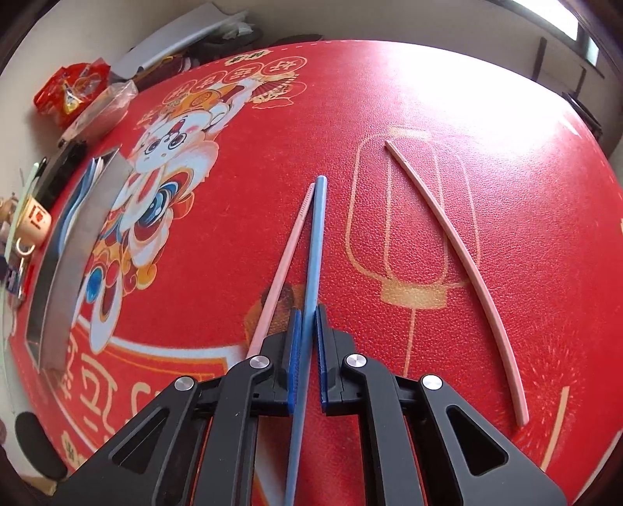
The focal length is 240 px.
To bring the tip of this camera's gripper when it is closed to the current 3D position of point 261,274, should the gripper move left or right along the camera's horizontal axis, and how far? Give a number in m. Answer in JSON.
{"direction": "left", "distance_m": 0.029}

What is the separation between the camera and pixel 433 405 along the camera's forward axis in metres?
0.054

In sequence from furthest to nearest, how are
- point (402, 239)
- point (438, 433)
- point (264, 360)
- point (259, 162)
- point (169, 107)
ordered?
point (169, 107) → point (259, 162) → point (402, 239) → point (264, 360) → point (438, 433)

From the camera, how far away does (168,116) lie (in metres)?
0.281

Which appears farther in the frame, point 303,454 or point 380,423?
point 303,454

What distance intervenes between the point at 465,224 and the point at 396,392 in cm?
12.2

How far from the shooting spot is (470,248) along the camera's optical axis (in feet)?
0.413

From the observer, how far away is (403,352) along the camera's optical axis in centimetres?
11.2

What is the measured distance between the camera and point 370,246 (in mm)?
139

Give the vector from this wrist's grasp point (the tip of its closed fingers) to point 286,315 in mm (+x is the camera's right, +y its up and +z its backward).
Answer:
(-13, 5, -2)

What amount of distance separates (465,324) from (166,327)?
188 millimetres

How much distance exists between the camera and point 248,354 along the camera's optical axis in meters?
0.122

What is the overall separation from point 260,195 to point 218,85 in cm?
28.1

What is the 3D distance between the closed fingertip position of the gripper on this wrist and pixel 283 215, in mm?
74

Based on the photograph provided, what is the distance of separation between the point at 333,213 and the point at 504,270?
121mm

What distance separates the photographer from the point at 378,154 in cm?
16.8

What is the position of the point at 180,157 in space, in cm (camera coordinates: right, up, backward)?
(-13.7, 10.9, -21.7)

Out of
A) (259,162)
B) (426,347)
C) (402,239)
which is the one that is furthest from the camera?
(259,162)

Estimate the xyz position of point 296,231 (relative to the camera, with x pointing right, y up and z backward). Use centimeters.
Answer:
(-0.7, 1.7, -15.0)

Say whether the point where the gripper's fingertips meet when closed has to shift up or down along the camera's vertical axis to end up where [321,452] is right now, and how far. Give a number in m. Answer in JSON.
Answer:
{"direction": "down", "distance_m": 0.066}

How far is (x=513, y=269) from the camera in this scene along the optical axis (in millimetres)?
114

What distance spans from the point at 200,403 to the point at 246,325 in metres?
0.071

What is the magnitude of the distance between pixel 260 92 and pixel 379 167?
7.80 inches

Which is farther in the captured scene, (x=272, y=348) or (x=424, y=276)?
(x=424, y=276)

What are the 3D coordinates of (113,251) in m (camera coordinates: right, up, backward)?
(-0.193, 0.007, -0.183)

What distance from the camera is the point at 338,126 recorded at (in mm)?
189

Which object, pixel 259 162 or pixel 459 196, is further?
pixel 259 162
